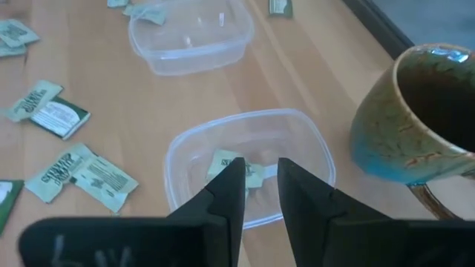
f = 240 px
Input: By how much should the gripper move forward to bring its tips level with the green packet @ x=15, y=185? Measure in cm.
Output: About 10.5 cm along the axis.
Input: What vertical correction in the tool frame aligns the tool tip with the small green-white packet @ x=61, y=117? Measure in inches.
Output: It's 0.9 in down in the gripper's frame.
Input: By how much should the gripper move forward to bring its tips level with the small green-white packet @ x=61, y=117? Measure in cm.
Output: About 16.4 cm along the axis.
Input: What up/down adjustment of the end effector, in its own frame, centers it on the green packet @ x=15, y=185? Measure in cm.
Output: The gripper should go 7.4 cm down.
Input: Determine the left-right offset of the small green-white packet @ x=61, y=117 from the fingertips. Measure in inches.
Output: About 8.3 in to the left.
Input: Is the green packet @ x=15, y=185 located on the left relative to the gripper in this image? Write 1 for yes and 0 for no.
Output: 1
